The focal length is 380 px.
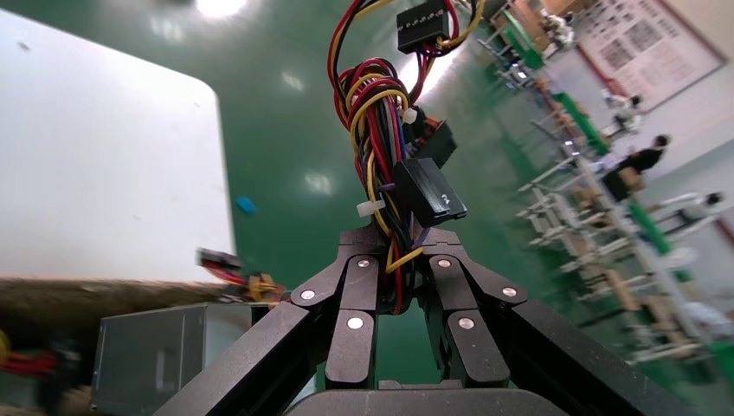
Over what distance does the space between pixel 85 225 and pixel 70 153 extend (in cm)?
13.4

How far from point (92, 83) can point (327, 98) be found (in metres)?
1.59

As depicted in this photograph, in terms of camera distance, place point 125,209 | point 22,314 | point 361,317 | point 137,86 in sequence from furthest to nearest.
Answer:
point 137,86, point 125,209, point 22,314, point 361,317

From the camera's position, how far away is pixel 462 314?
0.10 meters

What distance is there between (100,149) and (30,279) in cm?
41.4

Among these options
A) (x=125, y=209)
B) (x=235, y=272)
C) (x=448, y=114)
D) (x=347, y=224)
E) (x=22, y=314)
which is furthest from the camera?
(x=448, y=114)

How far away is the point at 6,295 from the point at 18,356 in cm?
4.9

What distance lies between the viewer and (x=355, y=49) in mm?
2663

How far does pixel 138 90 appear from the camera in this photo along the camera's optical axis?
2.392 ft

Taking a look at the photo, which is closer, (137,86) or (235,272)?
(235,272)

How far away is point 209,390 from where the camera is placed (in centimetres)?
7.3

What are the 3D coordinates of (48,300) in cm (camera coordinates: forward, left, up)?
(29.6, 25.4, -7.0)

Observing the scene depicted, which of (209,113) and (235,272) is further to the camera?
(209,113)

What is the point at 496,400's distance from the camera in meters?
0.06

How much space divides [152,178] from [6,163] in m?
0.18

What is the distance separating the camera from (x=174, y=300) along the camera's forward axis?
0.36 meters

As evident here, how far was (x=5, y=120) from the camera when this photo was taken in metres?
0.55

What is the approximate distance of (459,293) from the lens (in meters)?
0.10

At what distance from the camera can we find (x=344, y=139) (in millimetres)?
2082

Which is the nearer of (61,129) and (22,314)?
(22,314)

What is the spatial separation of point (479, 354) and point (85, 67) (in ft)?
2.81

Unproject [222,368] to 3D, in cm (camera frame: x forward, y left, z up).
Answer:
(7.8, 3.1, -3.3)

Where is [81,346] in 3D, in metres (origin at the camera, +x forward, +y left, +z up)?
(0.308, 0.237, -0.110)
